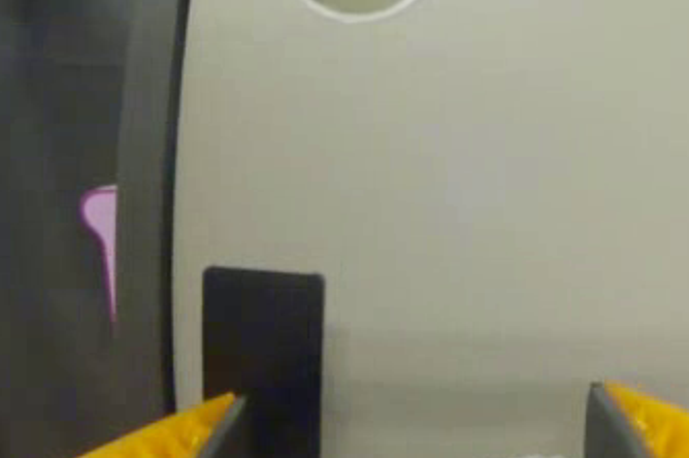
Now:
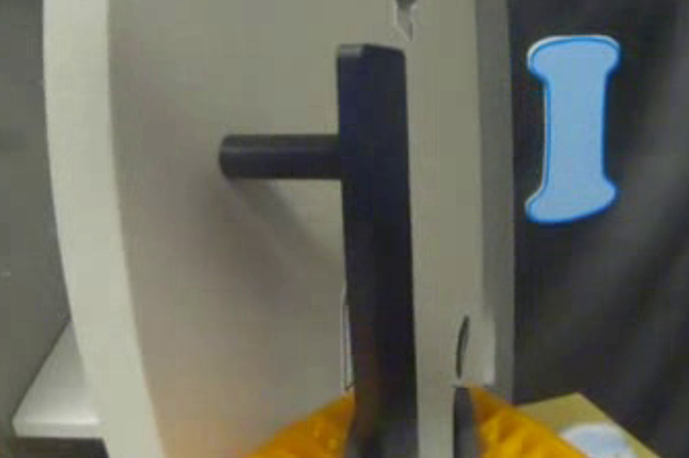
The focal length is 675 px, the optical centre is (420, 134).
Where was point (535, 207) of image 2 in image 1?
out of view
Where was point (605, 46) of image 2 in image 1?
out of view
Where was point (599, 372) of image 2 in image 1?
out of view
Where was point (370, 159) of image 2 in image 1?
moved
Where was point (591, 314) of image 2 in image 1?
out of view
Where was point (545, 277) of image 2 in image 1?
out of view
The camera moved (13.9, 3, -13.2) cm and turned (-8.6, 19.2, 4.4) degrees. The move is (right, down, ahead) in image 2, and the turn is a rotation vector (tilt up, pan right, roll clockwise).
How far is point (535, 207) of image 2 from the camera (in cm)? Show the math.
In image 1: out of view, so can't triangulate
Depth ~ 92.9 cm
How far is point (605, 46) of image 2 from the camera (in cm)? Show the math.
In image 1: out of view, so can't triangulate
Depth ~ 93.7 cm
